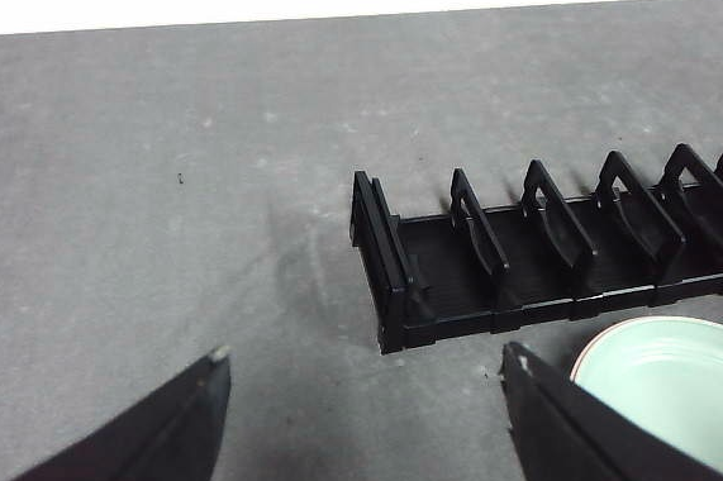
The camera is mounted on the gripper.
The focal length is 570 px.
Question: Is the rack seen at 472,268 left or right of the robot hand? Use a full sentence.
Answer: Relative to the end effector, the rack seen at 472,268 falls on the right.

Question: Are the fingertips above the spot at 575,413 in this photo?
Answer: Yes.

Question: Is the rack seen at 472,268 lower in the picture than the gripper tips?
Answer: No.

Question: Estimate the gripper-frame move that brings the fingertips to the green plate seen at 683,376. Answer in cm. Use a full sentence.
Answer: The TCP reaches the green plate seen at 683,376 after a tool-frame translation of 23 cm to the right, 18 cm down and 25 cm forward.

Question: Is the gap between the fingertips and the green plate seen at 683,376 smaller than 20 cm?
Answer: No.

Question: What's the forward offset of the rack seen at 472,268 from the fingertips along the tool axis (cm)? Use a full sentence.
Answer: Looking down the gripper's axis, the fingertips are behind the rack seen at 472,268 by 33 cm.

